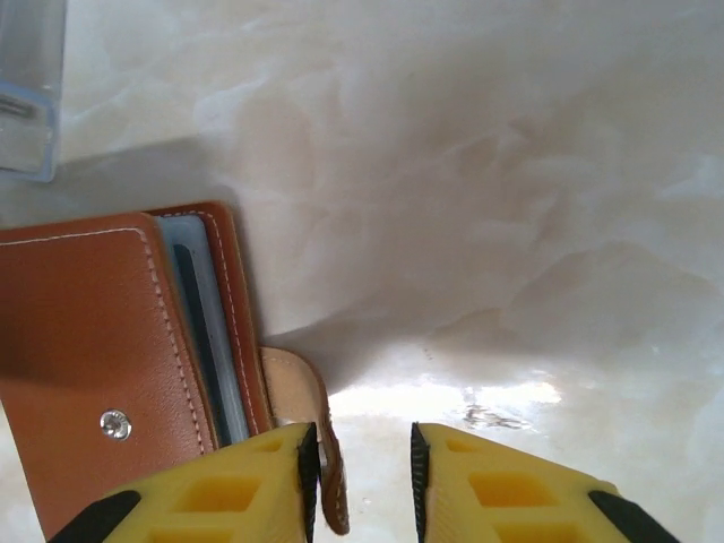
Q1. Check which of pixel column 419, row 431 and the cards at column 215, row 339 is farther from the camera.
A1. That's the cards at column 215, row 339.

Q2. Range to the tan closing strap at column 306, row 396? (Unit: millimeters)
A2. 123 mm.

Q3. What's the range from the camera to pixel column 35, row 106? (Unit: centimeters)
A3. Its depth is about 11.9 cm.

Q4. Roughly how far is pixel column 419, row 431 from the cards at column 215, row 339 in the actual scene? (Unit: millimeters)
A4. 55 mm

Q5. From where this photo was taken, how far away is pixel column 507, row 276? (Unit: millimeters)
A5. Depth: 108 mm.

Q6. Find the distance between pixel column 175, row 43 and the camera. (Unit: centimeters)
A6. 10.8 cm or so.

